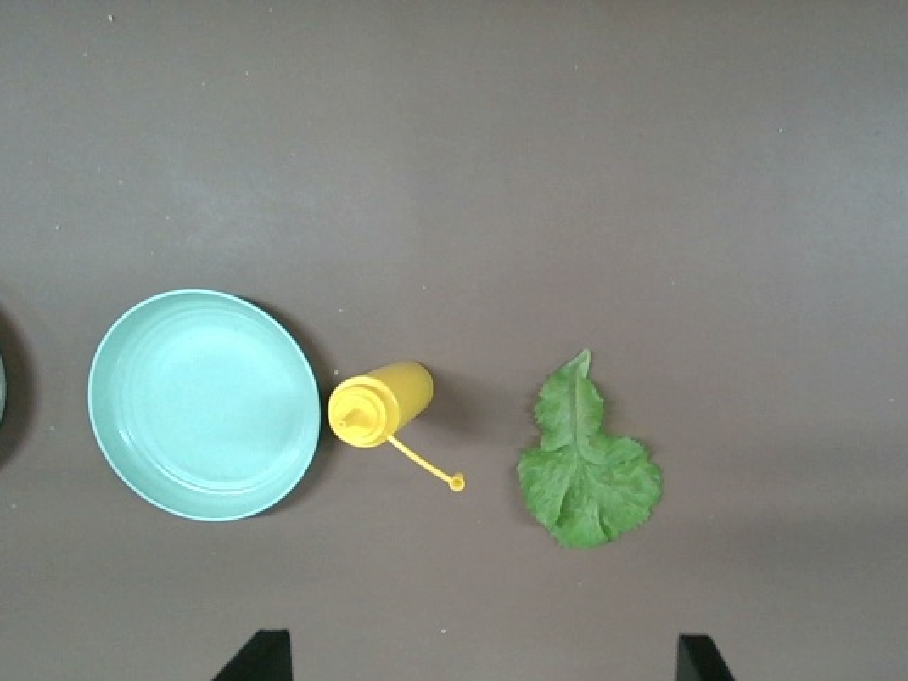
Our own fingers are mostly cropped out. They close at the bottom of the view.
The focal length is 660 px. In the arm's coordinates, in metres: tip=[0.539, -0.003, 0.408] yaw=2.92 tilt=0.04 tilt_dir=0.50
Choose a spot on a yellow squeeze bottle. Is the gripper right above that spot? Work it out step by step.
Yellow squeeze bottle: pixel (381, 399)
Where the gripper would land: (531, 411)
Error right in the picture ≈ -0.092 m
Error up in the picture ≈ 0.031 m
Picture right, in the arm's axes = (cos(yaw), sin(yaw)) = (cos(2.92), sin(2.92)) = (-0.976, 0.220)
Picture up, in the arm's axes = (-sin(yaw), cos(yaw)) = (-0.220, -0.976)
Move = error right × picture right + error up × picture up = -0.092 × (-0.976, 0.220) + 0.031 × (-0.220, -0.976) = (0.083, -0.050) m
New position = tip + move = (0.539, -0.003) + (0.083, -0.050) = (0.622, -0.053) m
Length of the move = √(0.083² + (-0.050)²) = 0.097 m
Lined up (within 0.02 m)? 0.097 ≥ 0.02, so no
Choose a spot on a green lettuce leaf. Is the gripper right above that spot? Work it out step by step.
Green lettuce leaf: pixel (591, 483)
Where the gripper would land: (531, 411)
Error right in the picture ≈ 0.051 m
Error up in the picture ≈ -0.061 m
Picture right, in the arm's axes = (cos(yaw), sin(yaw)) = (cos(2.92), sin(2.92)) = (-0.976, 0.220)
Picture up, in the arm's axes = (-sin(yaw), cos(yaw)) = (-0.220, -0.976)
Move = error right × picture right + error up × picture up = 0.051 × (-0.976, 0.220) + (-0.061) × (-0.220, -0.976) = (-0.036, 0.071) m
New position = tip + move = (0.539, -0.003) + (-0.036, 0.071) = (0.503, 0.068) m
Length of the move = √((-0.036)² + 0.071²) = 0.080 m
Lined up (within 0.02 m)? 0.080 ≥ 0.02, so no
